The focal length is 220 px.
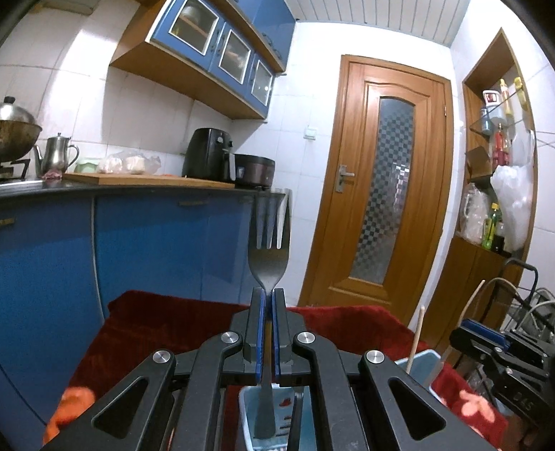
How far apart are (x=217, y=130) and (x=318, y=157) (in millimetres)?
696

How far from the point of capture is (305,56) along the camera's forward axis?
1.33 metres

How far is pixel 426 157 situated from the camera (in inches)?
45.93

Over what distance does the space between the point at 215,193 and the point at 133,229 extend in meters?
0.38

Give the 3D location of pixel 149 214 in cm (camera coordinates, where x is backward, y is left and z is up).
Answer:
(-54.3, 35.7, 3.4)

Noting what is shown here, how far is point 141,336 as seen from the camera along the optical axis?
24.3 cm

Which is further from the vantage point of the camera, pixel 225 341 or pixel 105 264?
pixel 105 264

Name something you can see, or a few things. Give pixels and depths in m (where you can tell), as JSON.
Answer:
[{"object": "light blue slotted caddy", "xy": [246, 417]}, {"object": "red cloth", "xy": [167, 320], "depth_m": 0.298}, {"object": "wooden door", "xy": [385, 191], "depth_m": 1.301}, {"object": "counter", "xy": [131, 190], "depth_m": 0.463}, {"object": "metal fork", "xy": [269, 256], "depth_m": 0.128}]

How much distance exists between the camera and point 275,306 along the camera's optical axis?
101mm

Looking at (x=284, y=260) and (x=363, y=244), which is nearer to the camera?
(x=284, y=260)

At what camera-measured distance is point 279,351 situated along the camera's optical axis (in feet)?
0.23

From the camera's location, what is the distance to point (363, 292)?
140.3 cm

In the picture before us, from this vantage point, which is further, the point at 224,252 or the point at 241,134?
the point at 241,134

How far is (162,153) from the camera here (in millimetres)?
1070

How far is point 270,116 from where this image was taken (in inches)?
58.54

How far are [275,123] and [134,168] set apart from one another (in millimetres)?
1115

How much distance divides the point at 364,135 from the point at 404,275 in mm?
973

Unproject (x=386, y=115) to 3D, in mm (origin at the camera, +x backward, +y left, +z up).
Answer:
(-1231, -739, 754)
